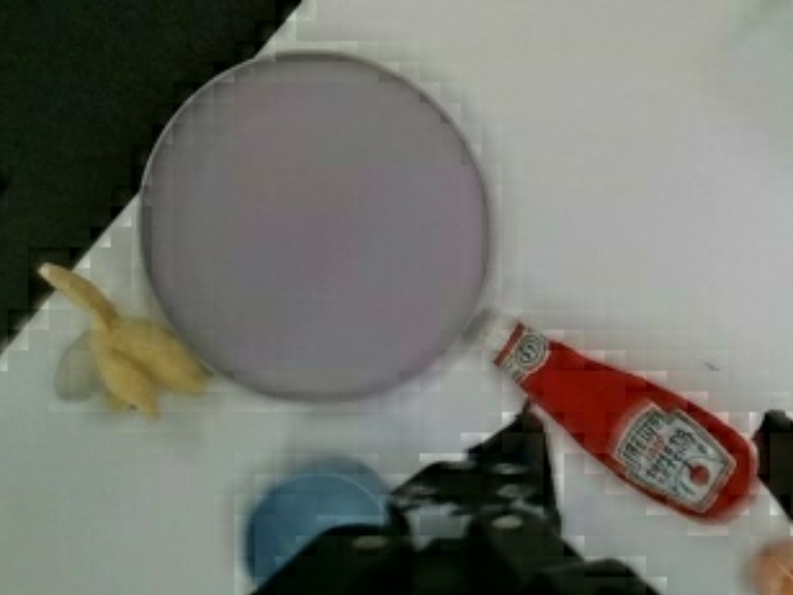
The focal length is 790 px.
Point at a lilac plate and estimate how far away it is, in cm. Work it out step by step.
Position in the image: (315, 222)
Edge pixels: (315, 52), (315, 400)
Apparent size = 400 - 52 = 348 px
True size: about 24.0 cm
Distance from the camera = focal length * true size / apparent size = 790 * 24.0 / 348 = 54.5 cm
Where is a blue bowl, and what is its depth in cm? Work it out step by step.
Position in the image: (307, 513)
Edge pixels: (242, 544), (377, 475)
Apparent size = sqrt((377 - 242)^2 + (544 - 475)^2) = 152 px
True size: about 10.3 cm
Distance from the camera = focal length * true size / apparent size = 790 * 10.3 / 152 = 53.5 cm
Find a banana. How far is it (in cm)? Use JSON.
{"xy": [124, 354], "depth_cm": 53.5}
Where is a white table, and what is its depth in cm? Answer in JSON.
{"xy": [745, 194], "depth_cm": 59.0}
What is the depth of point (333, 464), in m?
0.565
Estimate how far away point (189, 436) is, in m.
0.558
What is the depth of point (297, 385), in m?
0.555
